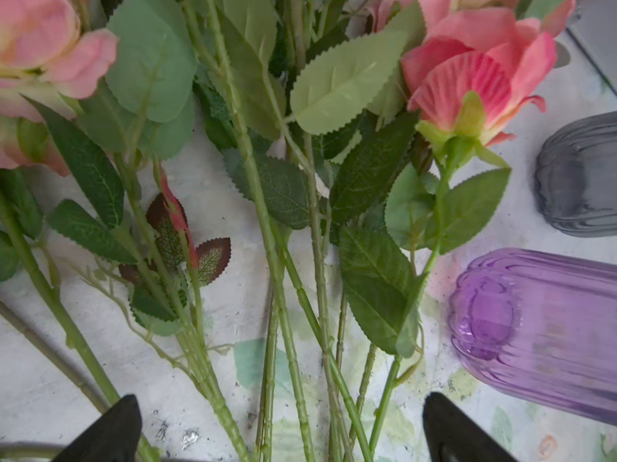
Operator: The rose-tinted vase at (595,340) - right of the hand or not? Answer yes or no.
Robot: yes
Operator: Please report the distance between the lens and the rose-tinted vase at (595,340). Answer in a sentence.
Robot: I'd say 17.1 cm.
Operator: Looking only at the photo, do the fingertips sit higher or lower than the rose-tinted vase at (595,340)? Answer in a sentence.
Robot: In the photo, the fingertips appear lower than the rose-tinted vase at (595,340).
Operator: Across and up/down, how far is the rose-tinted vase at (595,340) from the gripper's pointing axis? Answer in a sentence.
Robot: You'd move 17.7 cm right and 3.5 cm down.
